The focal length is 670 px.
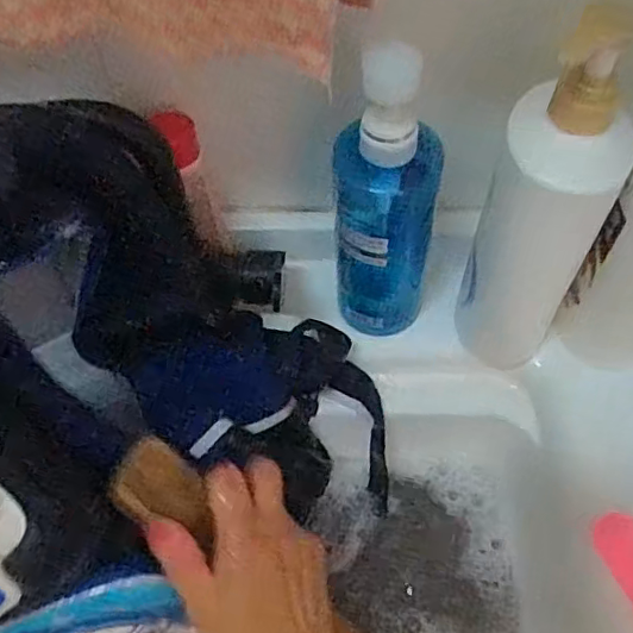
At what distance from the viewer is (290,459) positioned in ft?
1.781

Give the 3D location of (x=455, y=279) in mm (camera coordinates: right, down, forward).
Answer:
(112, -30, 540)

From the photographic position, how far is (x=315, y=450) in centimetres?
55.2

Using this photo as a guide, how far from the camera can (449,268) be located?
0.540 meters

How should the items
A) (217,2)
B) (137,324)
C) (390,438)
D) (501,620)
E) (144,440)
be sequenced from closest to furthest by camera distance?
(217,2), (144,440), (137,324), (501,620), (390,438)

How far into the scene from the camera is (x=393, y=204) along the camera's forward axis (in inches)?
17.88

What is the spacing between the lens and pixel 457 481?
0.570 m

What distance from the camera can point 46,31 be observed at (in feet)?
1.050

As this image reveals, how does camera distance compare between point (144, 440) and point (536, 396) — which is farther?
point (536, 396)

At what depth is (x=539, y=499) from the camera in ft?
1.740

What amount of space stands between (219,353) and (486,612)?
0.289m

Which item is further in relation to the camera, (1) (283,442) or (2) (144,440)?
(1) (283,442)

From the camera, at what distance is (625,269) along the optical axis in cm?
45.6

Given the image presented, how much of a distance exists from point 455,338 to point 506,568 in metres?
0.190

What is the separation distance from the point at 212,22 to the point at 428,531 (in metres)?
0.416

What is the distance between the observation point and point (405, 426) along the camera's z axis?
574 millimetres

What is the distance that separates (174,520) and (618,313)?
34.3 centimetres

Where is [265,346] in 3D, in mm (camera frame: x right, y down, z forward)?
(-39, 23, 512)

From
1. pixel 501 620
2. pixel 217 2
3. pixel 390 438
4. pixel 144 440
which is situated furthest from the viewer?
pixel 390 438

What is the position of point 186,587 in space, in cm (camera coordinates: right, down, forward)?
(-6.9, 14.4, 35.3)

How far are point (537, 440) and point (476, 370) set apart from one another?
0.073m

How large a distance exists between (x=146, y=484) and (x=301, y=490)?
21.6 centimetres

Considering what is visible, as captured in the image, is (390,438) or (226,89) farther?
(390,438)
